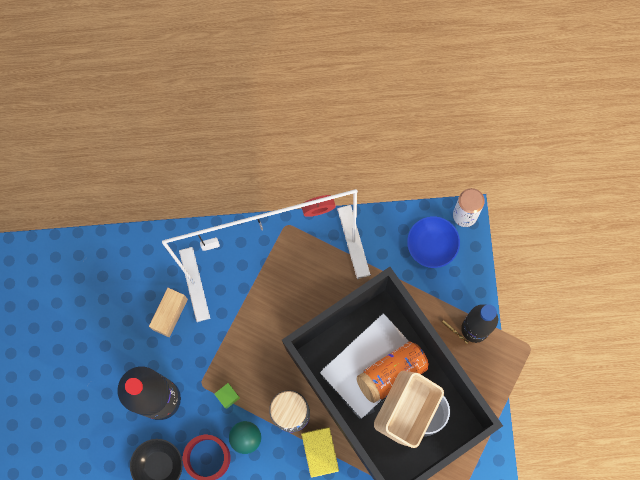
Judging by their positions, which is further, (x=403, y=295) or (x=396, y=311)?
(x=396, y=311)

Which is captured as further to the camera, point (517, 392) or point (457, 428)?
point (517, 392)

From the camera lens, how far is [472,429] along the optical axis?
237.0 centimetres

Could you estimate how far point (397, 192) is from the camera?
3.218 meters

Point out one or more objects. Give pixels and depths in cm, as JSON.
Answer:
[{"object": "bottle", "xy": [480, 323], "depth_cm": 224.4}]

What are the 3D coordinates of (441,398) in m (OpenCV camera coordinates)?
(0.236, 0.308, 2.229)

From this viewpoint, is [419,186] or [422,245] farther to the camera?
[419,186]

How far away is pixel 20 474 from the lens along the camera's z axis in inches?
93.45

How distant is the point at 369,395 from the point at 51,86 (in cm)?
155.0

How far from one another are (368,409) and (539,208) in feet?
3.629

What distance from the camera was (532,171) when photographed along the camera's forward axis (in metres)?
3.223

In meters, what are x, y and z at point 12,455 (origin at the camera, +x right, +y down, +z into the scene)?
(-0.640, 0.448, 2.382)

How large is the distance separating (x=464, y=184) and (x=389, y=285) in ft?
3.105

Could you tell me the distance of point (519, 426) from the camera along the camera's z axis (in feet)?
10.084

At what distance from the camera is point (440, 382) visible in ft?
7.847

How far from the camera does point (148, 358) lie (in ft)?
7.936

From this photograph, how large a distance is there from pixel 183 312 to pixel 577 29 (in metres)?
1.553

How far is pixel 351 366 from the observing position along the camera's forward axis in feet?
7.644
